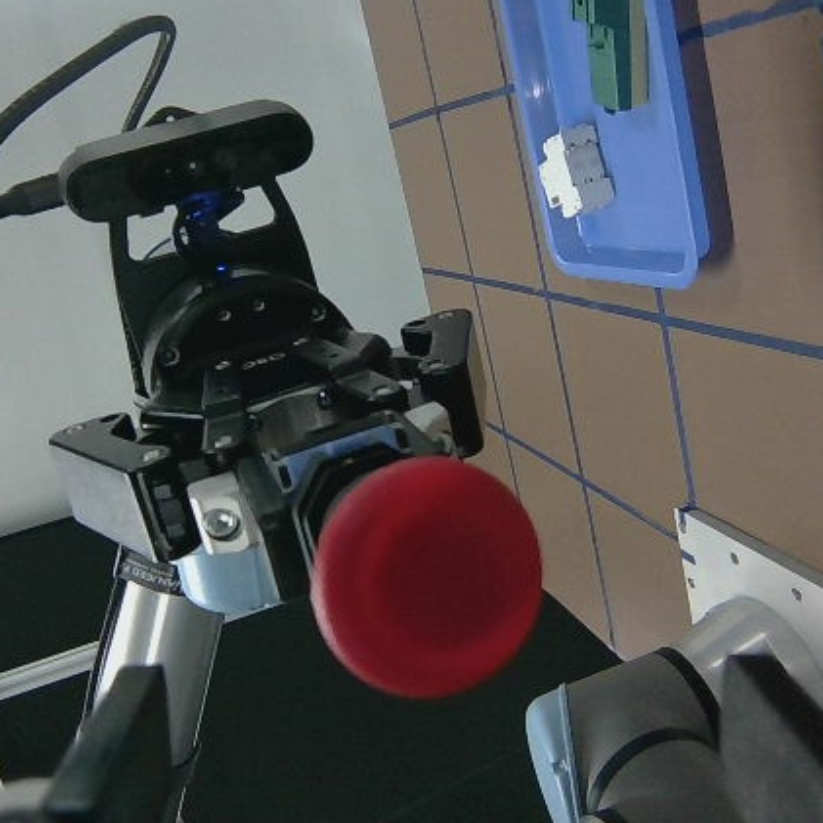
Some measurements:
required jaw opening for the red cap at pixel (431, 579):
4 centimeters
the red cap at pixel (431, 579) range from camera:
14 centimeters
